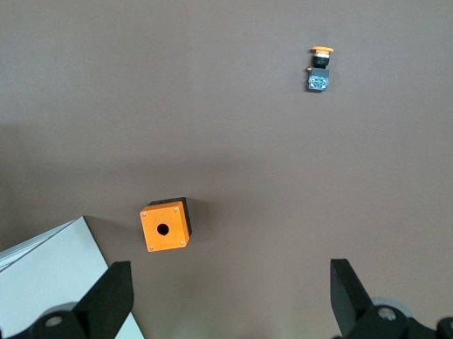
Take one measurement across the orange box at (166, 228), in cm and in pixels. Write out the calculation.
Actual size ≈ 8.9 cm
Opposite edges: (161, 201), (170, 249)
Size in the image = √((170 − 161)² + (249 − 201)²) = 49 px
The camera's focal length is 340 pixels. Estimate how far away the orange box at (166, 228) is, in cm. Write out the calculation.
Distance from the camera = focal length × actual size / size in the image = 340 × 8.9 / 49 = 61.8 cm
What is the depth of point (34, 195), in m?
0.67
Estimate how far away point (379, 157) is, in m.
0.65
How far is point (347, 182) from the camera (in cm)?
65.5
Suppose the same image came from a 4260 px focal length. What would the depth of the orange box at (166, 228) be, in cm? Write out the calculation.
Distance from the camera = focal length × actual size / size in the image = 4260 × 8.9 / 49 = 773.8 cm
